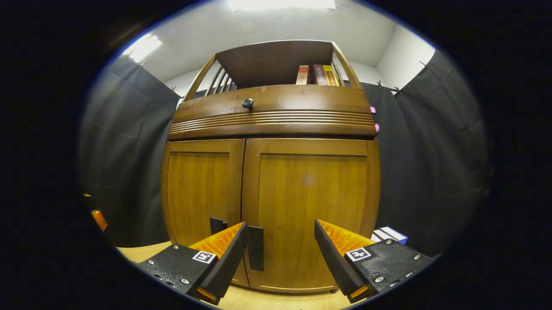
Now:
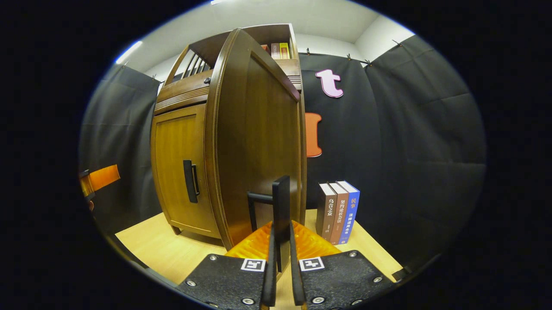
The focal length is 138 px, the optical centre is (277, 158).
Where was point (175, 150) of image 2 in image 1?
[195, 196]
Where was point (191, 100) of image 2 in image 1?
[222, 130]
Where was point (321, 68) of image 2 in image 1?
hidden
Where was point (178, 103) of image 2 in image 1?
[202, 131]
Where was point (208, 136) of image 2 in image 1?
moved
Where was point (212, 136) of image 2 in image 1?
moved
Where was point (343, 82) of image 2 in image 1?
[378, 115]
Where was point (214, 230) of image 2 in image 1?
[242, 286]
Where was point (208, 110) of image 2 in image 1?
moved
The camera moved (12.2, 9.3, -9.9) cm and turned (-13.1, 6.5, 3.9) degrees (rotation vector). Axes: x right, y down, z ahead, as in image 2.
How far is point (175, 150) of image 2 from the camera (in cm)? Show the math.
In image 1: (195, 196)
Lens distortion: too large to triangulate
Depth by eye ≈ 39.4 cm
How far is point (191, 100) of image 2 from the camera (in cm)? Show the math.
In image 1: (222, 130)
Lens distortion: too large to triangulate
Depth by eye ≈ 37.5 cm
